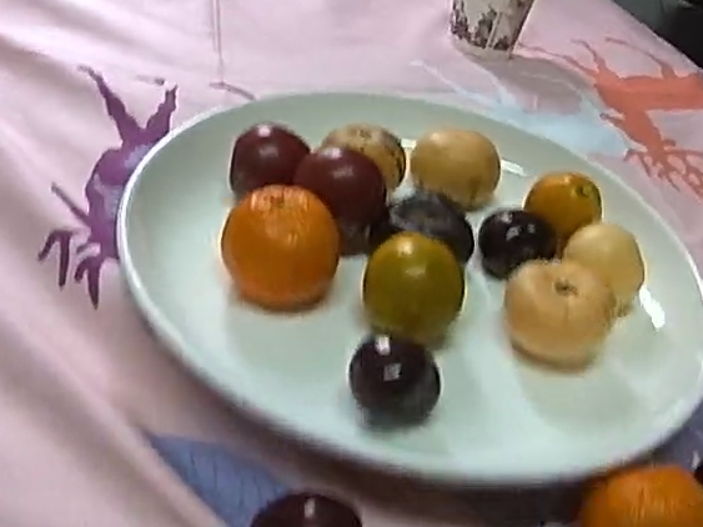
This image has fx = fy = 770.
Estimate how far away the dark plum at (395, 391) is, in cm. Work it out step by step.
Physical size: about 3.3 cm
Endpoints: (395, 337), (395, 430)
Apparent size = 430 - 337 = 93 px
Depth = focal length * physical size / apparent size = 770 * 3.3 / 93 = 27.3 cm
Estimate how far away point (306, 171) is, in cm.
31.8
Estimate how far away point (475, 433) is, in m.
0.26
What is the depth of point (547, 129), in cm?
45.3
